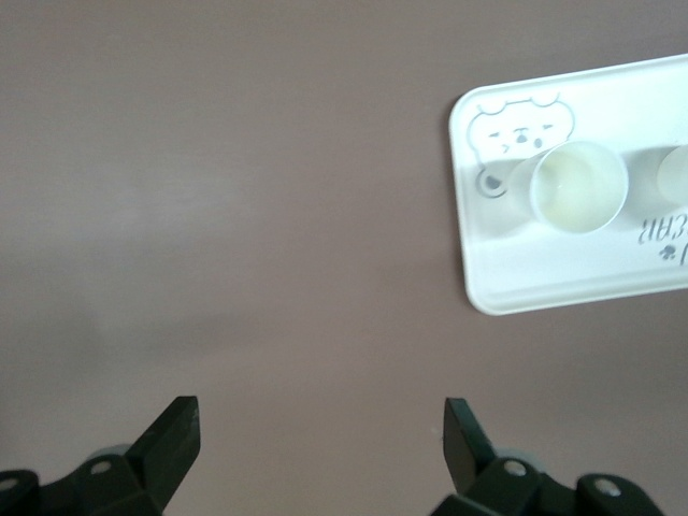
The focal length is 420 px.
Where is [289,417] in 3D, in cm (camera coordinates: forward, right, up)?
(45.7, -6.3, -17.0)

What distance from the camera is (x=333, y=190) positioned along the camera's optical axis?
41.3cm

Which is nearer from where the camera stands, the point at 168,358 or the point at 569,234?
the point at 569,234

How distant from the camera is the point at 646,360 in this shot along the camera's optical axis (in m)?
0.44

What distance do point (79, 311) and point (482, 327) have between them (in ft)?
1.40

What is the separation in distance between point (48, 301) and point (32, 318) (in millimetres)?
28

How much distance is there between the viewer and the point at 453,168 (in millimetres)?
408

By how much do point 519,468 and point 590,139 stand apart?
1.282 ft

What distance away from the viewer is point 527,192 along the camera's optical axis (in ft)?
1.23

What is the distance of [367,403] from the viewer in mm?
452

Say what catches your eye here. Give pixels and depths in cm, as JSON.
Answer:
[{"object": "tray", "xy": [516, 281], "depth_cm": 42.4}]

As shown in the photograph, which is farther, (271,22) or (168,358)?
(168,358)

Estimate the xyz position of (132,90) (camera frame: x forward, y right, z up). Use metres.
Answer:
(0.399, -0.207, 0.166)

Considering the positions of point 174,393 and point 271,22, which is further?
point 174,393

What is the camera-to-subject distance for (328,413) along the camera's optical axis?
455 mm

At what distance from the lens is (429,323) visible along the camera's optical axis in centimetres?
43.6

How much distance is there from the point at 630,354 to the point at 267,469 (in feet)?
1.36

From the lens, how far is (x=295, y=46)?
0.39 metres
